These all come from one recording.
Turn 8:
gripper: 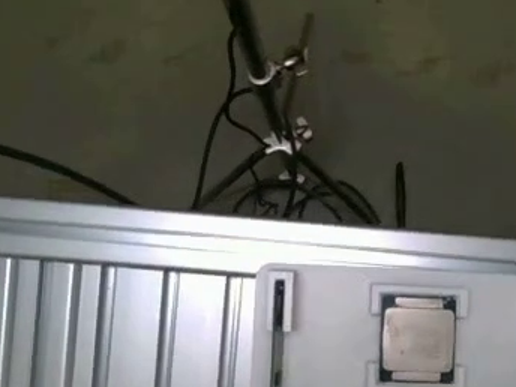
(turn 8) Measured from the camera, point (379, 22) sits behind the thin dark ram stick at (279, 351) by 92.9 centimeters.
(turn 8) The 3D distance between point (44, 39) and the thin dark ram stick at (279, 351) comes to 116.5 centimeters.
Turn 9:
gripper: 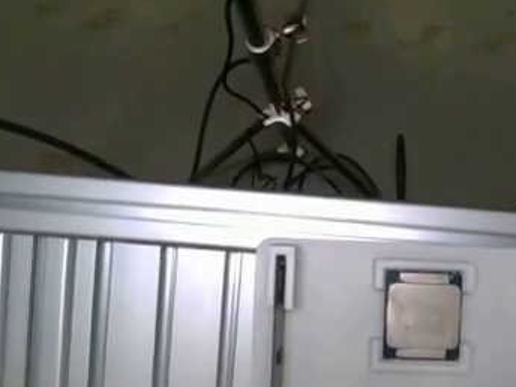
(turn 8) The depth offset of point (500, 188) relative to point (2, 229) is 79.6 centimeters.
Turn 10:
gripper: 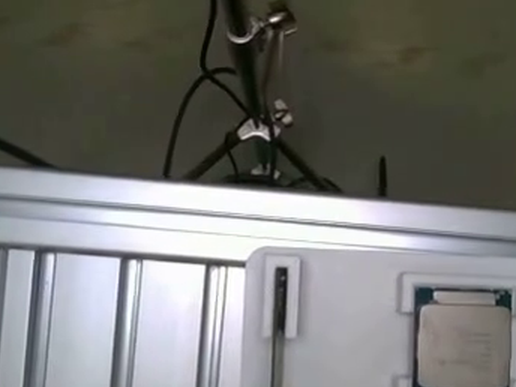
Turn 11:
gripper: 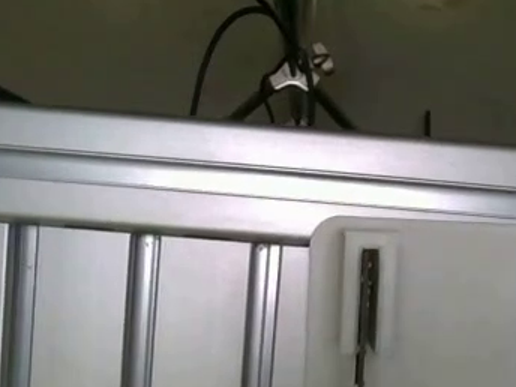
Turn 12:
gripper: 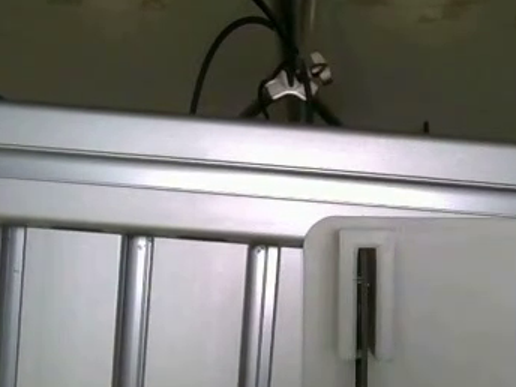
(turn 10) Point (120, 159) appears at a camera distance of 116.0 centimeters.
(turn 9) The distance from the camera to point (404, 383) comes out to 33.5 centimeters.
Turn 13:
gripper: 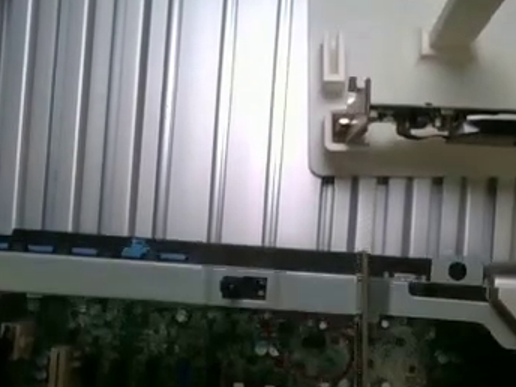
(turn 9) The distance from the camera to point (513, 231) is 34.7 centimeters.
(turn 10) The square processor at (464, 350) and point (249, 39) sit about 31.5 centimeters from each other.
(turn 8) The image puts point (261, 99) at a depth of 62.5 centimeters.
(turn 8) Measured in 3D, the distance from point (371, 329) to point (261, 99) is 33.4 centimeters.
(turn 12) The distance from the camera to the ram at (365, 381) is 16.4 centimeters.
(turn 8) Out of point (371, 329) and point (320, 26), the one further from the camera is point (320, 26).
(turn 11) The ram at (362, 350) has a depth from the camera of 16.0 centimeters.
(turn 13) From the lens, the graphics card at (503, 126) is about 34.4 centimeters away.
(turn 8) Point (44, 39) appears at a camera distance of 133.6 centimeters.
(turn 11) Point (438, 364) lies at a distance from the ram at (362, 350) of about 3.4 centimeters.
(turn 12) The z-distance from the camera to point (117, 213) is 19.1 centimeters.
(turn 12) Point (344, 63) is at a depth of 106.3 centimeters.
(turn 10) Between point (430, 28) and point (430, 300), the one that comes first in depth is point (430, 300).
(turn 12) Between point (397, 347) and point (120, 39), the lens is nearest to point (397, 347).
